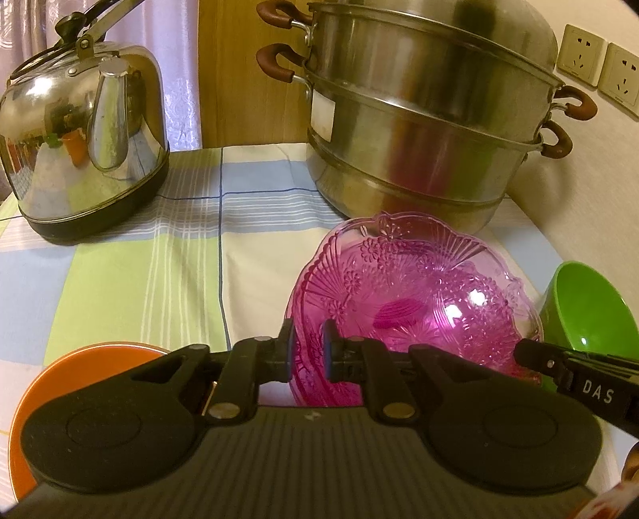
### From this vantage point, how far off is the checked tablecloth at (167, 263)? A rough figure will do. Reply in plain English.
The z-distance from the camera to the checked tablecloth at (167, 263) is 26 cm.

### Report the depth value at pixel (172, 181). A rough figure will do. Reply in plain English.
The distance from the camera to pixel (172, 181) comes out to 36 cm.

### What is the range offset of pixel (563, 222) behind pixel (122, 312)? A rough figure will do. Reply in plain English.
The additional distance from the camera to pixel (563, 222), beyond pixel (122, 312), is 12 cm.

### what is distance of pixel (535, 158) to the camera
A rough figure will do. Reply in plain English.
In camera coordinates, pixel (535, 158) has a depth of 37 cm.

